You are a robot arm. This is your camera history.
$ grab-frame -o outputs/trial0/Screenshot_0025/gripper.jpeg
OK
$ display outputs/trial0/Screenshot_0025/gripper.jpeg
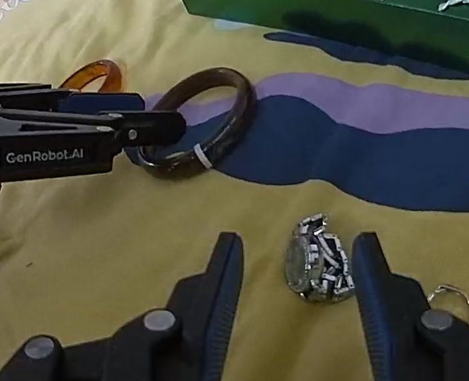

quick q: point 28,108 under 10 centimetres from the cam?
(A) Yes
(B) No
B
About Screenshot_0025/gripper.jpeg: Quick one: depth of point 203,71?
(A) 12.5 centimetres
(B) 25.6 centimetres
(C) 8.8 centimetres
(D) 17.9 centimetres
B
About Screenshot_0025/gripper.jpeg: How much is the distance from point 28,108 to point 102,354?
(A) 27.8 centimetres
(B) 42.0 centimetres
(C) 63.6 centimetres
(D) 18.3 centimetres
D
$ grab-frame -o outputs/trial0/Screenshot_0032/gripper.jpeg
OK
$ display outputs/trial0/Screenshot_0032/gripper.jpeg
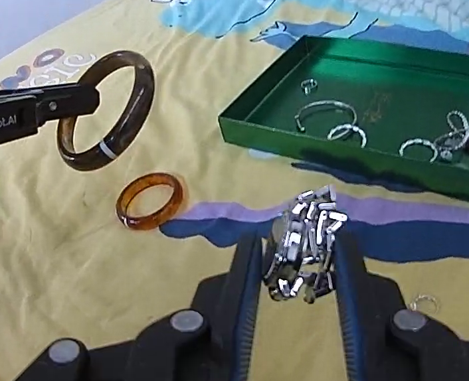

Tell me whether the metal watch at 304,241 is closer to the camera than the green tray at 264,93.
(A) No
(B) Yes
B
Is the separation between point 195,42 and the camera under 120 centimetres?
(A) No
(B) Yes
B
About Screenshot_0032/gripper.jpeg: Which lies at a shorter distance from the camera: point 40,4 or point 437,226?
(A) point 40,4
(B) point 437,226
B
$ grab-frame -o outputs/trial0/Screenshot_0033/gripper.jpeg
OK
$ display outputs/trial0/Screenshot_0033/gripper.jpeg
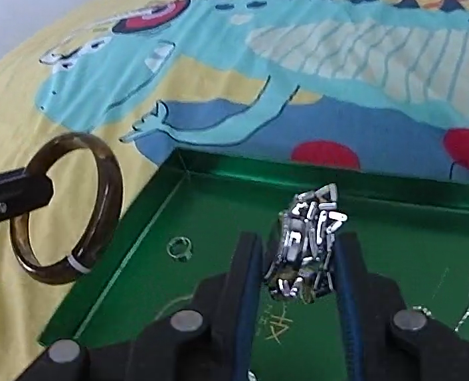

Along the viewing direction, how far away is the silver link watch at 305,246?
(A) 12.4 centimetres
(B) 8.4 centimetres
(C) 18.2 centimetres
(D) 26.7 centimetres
A
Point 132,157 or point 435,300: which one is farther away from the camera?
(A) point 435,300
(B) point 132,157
B
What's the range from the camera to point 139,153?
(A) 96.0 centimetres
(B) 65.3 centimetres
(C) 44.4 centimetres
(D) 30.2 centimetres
C
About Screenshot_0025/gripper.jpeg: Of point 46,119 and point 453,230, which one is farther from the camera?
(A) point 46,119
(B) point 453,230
A
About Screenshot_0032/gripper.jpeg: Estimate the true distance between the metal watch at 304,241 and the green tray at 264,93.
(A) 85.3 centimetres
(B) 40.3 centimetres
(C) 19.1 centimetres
B
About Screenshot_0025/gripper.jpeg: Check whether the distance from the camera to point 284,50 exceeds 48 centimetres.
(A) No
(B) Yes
A
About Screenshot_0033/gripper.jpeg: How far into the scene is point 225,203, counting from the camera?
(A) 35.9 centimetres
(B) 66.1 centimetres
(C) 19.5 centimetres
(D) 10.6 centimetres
A
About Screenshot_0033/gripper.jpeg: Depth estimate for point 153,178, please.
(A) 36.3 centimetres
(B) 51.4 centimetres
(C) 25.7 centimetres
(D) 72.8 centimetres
A
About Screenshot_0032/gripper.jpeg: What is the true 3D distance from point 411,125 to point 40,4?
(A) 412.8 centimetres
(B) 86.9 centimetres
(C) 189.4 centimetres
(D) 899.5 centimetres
C
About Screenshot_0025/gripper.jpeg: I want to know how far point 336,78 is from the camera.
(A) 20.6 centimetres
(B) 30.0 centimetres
A
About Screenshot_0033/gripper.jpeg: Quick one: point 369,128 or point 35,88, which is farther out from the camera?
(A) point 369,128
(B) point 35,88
B
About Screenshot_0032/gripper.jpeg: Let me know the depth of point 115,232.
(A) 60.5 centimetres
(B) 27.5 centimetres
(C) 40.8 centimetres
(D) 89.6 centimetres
C
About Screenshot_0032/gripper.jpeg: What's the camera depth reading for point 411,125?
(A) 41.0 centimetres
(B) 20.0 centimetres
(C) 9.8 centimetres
A
